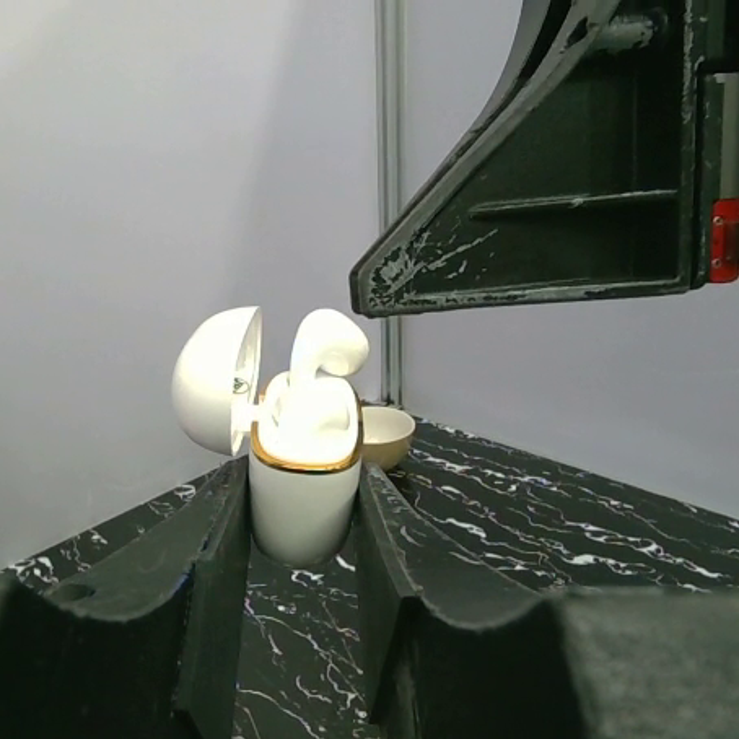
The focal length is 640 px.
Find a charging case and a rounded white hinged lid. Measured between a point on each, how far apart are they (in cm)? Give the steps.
Charging case: pixel (300, 430), depth ≈ 12.0 cm
Rounded white hinged lid: pixel (217, 365), depth ≈ 12.0 cm
Gap across the image ≈ 2.0 cm
Depth gap = 12.0 − 12.0 = 0.0 cm
Distance = √(gap across the image² + depth gap²) = √(2.0² + 0.0²) = 2.0 cm
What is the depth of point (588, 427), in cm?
87.5
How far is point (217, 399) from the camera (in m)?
0.117
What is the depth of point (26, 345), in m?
0.671
